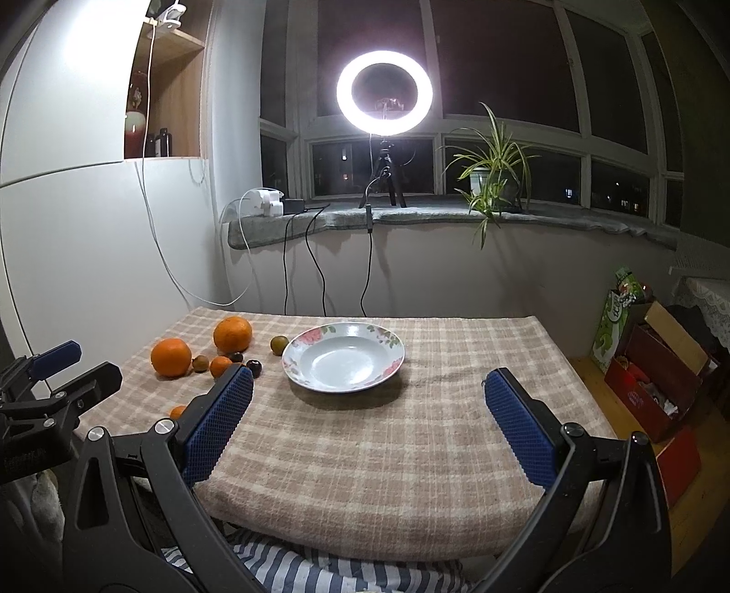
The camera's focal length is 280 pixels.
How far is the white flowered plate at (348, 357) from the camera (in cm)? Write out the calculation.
Actual size: about 17.6 cm
Edge pixels: (282, 357), (404, 357)
Size in pixels = 404 - 282 = 122 px
Depth = focal length * actual size / size in pixels = 280 * 17.6 / 122 = 40.4 cm
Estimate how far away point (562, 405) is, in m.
0.278
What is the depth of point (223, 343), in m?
0.433
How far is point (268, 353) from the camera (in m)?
0.457
